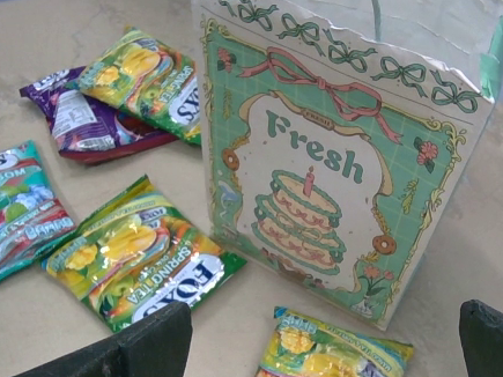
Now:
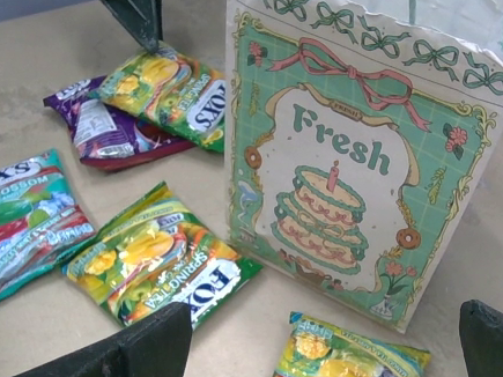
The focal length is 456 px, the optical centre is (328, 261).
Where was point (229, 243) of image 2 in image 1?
[213, 238]
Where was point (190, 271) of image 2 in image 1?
[173, 265]
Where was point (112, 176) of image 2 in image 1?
[93, 169]
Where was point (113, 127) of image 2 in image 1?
[93, 119]
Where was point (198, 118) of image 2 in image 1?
[180, 111]
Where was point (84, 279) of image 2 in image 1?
[65, 274]
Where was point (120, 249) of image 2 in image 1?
[102, 243]
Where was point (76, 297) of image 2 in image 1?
[56, 293]
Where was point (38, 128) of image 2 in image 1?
[15, 119]
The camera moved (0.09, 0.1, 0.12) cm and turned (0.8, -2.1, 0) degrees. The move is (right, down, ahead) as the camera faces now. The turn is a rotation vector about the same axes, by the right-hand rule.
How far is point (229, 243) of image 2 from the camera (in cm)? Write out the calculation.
Match in image 1: (213, 238)
Lens distortion: small
With the camera's turn undone = (213, 238) rotated by (-0.8, 2.1, 0) degrees = (231, 245)
Parallax in x = 231 - 229 = 2 px, too small to triangulate
Estimated depth ~ 47.2 cm
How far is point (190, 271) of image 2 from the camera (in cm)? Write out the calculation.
Match in image 1: (173, 265)
Lens distortion: small
With the camera's turn undone = (173, 265) rotated by (-0.8, 2.1, 0) degrees = (191, 271)
Parallax in x = 191 - 190 = 1 px, too small to triangulate
Estimated depth ~ 43.8 cm
